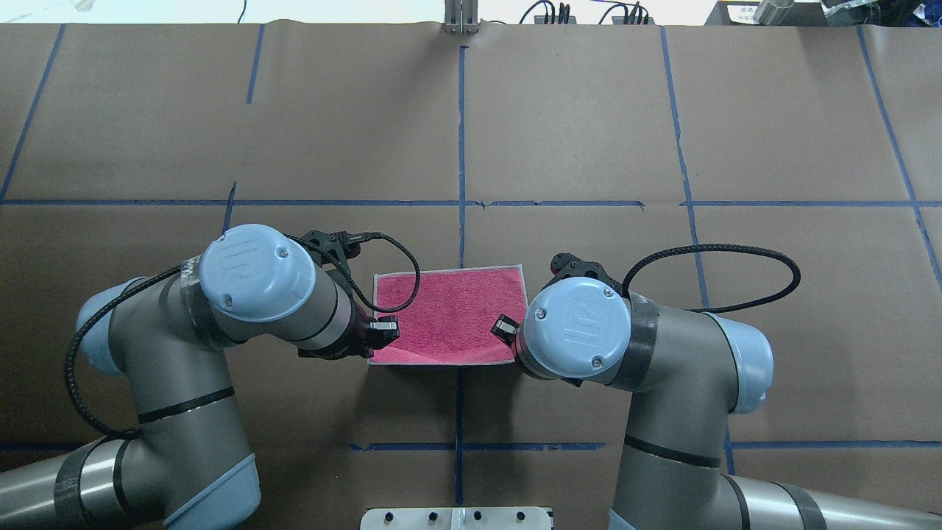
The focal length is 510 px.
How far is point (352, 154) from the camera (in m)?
0.933
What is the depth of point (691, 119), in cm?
96.7
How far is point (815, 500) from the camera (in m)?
0.421
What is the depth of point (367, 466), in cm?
74.4
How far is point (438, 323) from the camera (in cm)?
81.6
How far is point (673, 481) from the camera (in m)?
0.386
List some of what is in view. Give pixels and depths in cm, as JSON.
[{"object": "aluminium frame post", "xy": [461, 16], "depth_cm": 98.9}, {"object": "black flat box", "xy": [723, 13], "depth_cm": 110.8}, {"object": "silver metal cylinder", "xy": [769, 12], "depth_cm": 107.8}]
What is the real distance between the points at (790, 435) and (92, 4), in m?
1.667
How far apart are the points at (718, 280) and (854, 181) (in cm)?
33.3
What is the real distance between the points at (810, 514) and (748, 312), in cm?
47.6
